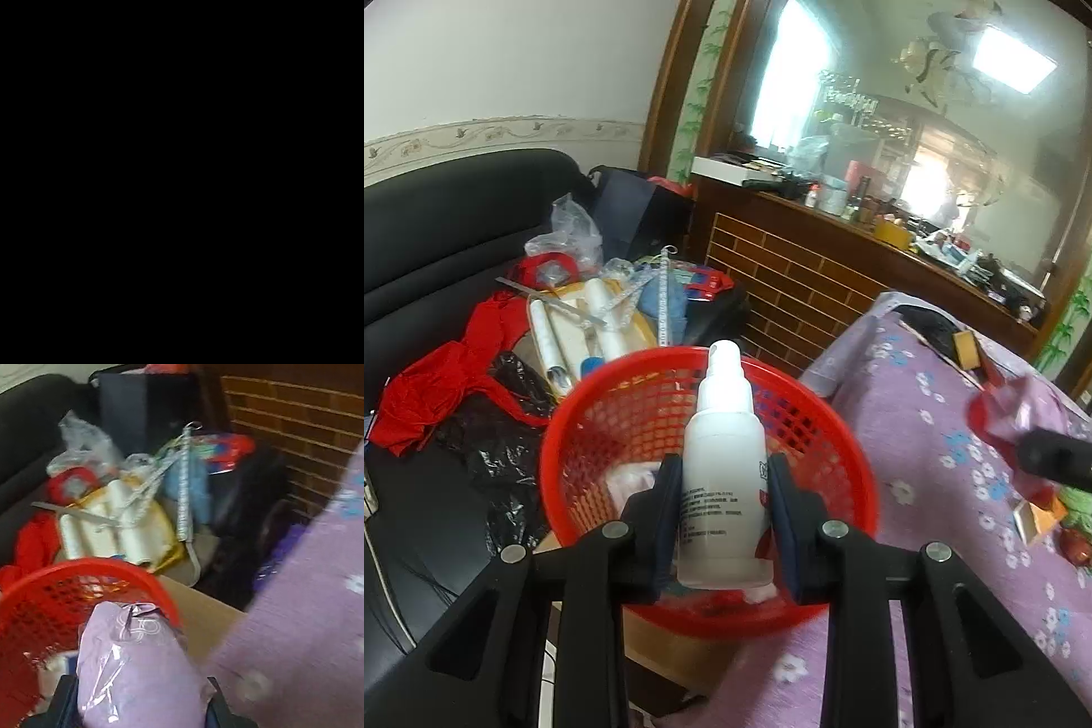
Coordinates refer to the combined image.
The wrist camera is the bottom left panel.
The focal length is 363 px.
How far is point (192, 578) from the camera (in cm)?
75.4
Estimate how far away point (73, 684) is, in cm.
11.5
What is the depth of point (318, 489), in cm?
92.2
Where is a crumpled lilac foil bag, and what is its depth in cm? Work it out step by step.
Position in the image: (142, 672)
Endpoints: (78, 698), (208, 700)
Size in the image = √((208 − 78)² + (700 − 698)²) = 130 px
True size ≈ 4.0 cm
Depth = focal length × true size / size in the image = 363 × 4.0 / 130 = 11.2 cm
